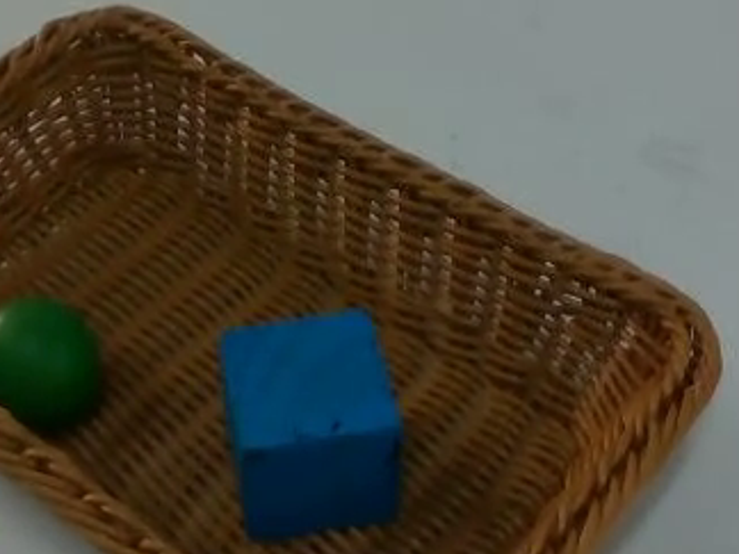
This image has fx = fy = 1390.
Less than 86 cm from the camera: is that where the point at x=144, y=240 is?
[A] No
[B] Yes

[B]

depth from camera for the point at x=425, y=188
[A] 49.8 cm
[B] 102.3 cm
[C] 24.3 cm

[A]

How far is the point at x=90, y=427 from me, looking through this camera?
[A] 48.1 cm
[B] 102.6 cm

[A]

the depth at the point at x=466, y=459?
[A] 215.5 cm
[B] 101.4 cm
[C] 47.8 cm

[C]

